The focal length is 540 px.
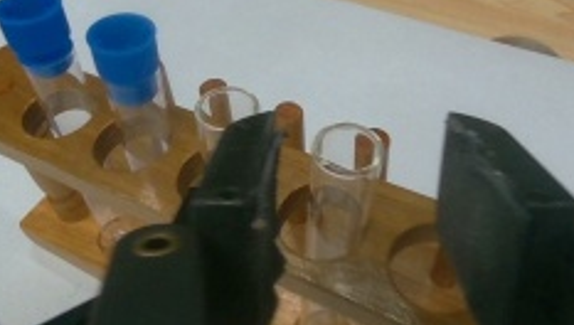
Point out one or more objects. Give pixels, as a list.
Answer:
- uncapped glass tube (341, 193)

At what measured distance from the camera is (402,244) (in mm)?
129

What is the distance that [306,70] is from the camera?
297 mm

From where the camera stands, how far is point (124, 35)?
0.424 ft

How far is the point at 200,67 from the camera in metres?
0.307

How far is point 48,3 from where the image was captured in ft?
0.446

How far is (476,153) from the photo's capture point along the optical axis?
8.5 centimetres

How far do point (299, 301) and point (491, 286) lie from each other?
122mm

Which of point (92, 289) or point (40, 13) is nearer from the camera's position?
point (40, 13)

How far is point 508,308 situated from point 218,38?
275 millimetres

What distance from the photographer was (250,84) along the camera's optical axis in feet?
0.963

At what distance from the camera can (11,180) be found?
26.4cm

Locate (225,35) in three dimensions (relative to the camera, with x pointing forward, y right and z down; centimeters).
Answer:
(32.4, -3.7, -7.8)

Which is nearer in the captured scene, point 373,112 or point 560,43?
point 373,112

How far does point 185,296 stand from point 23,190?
22.7 centimetres

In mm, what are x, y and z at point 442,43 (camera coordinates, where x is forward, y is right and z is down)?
(303, 90, -69)

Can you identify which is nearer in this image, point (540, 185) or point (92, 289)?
point (540, 185)

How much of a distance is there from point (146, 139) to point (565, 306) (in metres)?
0.111
